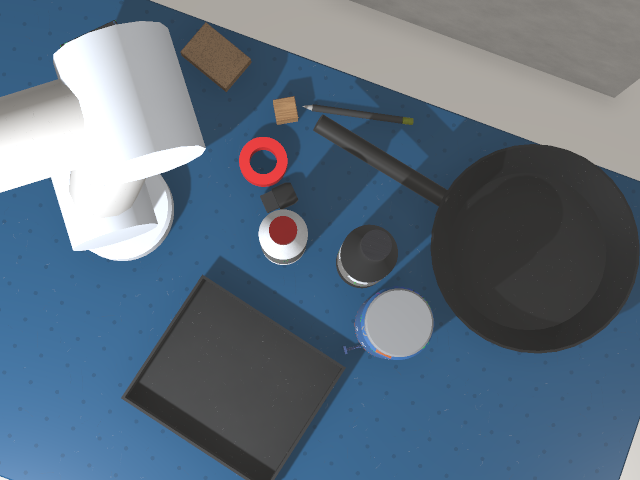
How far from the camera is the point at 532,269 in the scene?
1345 millimetres

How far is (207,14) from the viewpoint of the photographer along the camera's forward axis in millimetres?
2212

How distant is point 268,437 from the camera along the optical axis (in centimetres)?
131.9

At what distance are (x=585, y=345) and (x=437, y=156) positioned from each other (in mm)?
282

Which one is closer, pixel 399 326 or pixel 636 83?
pixel 399 326

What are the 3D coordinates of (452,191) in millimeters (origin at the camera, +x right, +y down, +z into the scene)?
(152, -56, 1314)

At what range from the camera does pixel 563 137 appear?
2.208 m

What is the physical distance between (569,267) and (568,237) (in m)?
0.035

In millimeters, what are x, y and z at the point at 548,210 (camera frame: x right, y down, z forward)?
(270, -35, 1352)

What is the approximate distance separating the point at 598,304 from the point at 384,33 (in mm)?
1027

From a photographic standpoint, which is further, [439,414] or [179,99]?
[439,414]

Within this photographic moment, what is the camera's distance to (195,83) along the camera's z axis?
1359mm

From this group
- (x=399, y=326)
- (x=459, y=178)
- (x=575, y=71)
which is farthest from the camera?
(x=575, y=71)

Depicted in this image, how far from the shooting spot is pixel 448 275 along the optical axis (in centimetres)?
132.8

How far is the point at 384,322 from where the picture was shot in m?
1.195

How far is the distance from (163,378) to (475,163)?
43.6cm

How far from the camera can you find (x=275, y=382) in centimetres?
132.5
